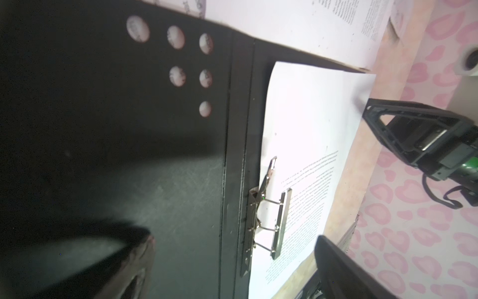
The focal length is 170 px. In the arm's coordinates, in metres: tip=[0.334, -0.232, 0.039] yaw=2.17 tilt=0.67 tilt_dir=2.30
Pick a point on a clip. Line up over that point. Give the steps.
Clip: at (283, 219)
Where the gripper would land: (208, 218)
Gap right in the picture ≈ 0.059 m
Gap up in the picture ≈ -0.021 m
Picture right, in the arm's axes = (cos(yaw), sin(yaw)) = (cos(2.17), sin(2.17)) = (-0.564, 0.826)
Picture up, in the arm's axes = (-sin(yaw), cos(yaw)) = (-0.826, -0.564)
Move = gap right * picture right + gap up * picture up = 0.059 * (-0.564, 0.826) + (-0.021) * (-0.826, -0.564) = (-0.016, 0.061) m
New position = tip + move = (0.334, -0.232) + (-0.016, 0.061) = (0.318, -0.171) m
Distance to move = sqrt((-0.016)^2 + 0.061^2) = 0.063 m
Lined up to begin with (within 0.02 m)? 0.063 >= 0.02, so no
